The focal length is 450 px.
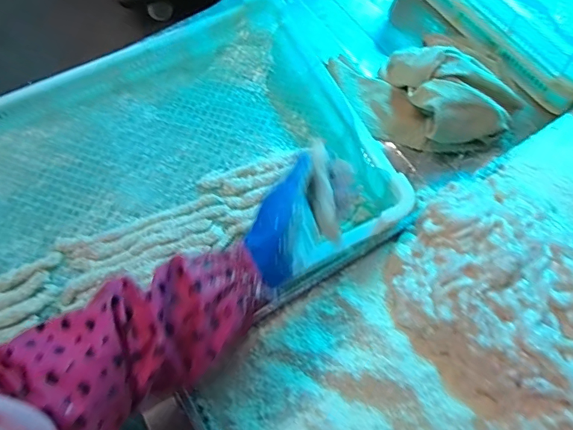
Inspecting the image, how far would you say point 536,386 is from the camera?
43.2 centimetres

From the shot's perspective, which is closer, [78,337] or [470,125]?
[78,337]

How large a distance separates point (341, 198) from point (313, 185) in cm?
11.8

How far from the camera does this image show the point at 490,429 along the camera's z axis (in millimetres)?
446

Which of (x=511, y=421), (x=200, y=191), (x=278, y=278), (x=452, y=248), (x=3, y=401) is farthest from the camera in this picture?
(x=200, y=191)

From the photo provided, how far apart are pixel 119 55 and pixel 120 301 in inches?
16.36

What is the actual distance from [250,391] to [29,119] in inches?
18.45

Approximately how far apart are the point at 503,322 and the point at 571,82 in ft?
1.24

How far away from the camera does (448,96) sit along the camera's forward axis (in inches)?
23.44

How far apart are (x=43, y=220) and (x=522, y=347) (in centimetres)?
56.3

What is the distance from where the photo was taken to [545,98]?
0.69 meters

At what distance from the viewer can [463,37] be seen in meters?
0.74

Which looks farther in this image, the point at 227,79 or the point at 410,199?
the point at 227,79

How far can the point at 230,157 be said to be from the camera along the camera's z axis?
598mm

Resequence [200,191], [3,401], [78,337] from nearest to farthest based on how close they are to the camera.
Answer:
[3,401] → [78,337] → [200,191]

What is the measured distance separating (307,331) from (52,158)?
407 millimetres

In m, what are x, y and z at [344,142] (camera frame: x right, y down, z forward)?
(0.075, -0.094, 0.588)

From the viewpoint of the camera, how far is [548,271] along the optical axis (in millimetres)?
473

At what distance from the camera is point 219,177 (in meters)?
0.58

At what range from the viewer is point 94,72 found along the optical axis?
629mm

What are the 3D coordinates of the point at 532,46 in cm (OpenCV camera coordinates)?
(35.8, -24.5, 65.5)

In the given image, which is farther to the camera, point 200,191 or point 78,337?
point 200,191

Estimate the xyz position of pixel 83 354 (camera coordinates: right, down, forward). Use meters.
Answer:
(-0.145, 0.100, 0.327)
